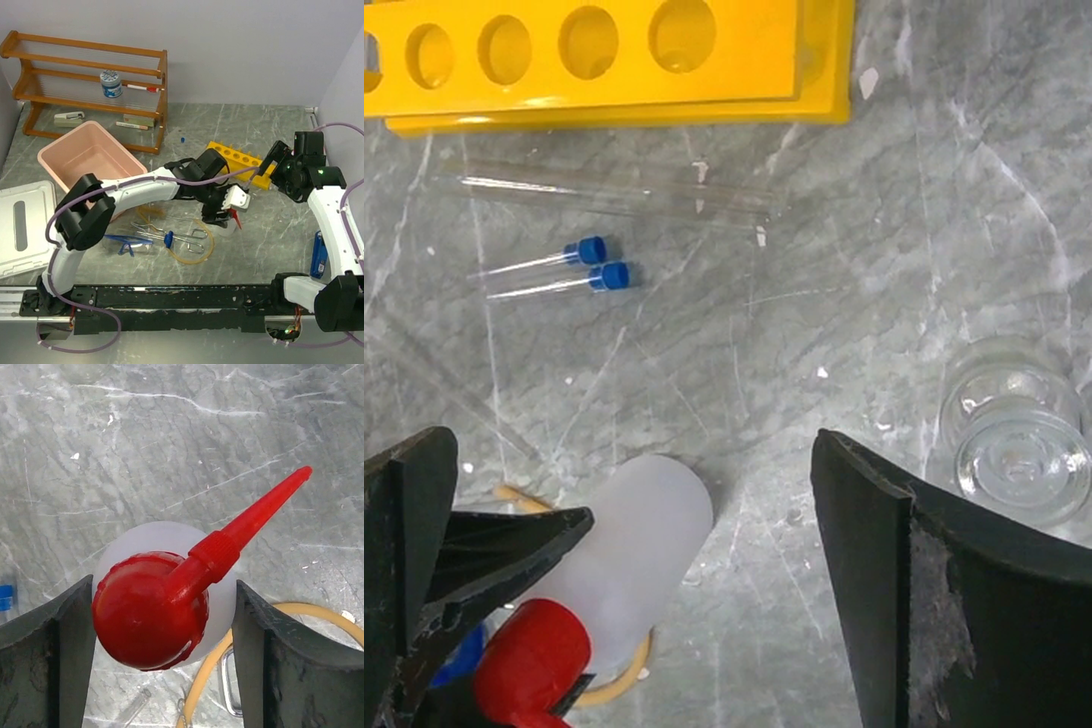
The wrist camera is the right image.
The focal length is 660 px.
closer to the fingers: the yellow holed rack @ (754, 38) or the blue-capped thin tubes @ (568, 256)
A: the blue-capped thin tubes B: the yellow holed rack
B: the yellow holed rack
